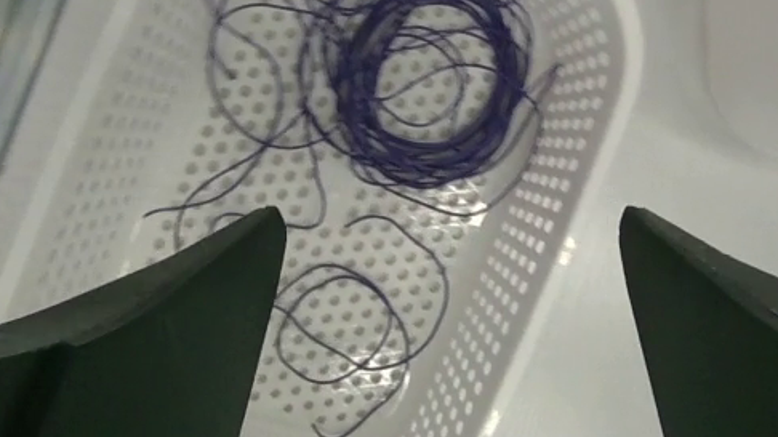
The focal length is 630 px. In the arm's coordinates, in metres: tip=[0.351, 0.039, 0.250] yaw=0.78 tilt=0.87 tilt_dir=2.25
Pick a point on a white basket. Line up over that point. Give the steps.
White basket: at (141, 135)
Spot straight below the gripper: (407, 171)
Offset right in the picture ≈ -0.144 m
Offset up in the picture ≈ 0.021 m
Picture right, in the arm's axes = (cos(yaw), sin(yaw)) = (cos(0.78), sin(0.78)) = (0.711, 0.703)
Picture up, in the arm's axes = (-sin(yaw), cos(yaw)) = (-0.703, 0.711)
Move = offset right × picture right + offset up × picture up = -0.144 × (0.711, 0.703) + 0.021 × (-0.703, 0.711) = (-0.117, -0.086) m
New position = tip + move = (0.351, 0.039) + (-0.117, -0.086) = (0.234, -0.047) m
Length of the move = √((-0.117)² + (-0.086)²) = 0.145 m
Lined up to begin with (within 0.02 m)? 0.145 ≥ 0.02, so no
